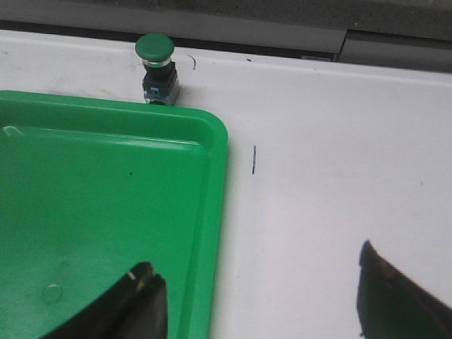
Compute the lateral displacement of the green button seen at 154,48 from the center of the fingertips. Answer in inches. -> 4.0 inches left.
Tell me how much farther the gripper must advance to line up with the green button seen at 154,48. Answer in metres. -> 0.308 metres.
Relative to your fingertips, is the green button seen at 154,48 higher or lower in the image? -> Higher.
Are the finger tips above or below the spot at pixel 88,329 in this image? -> Above.
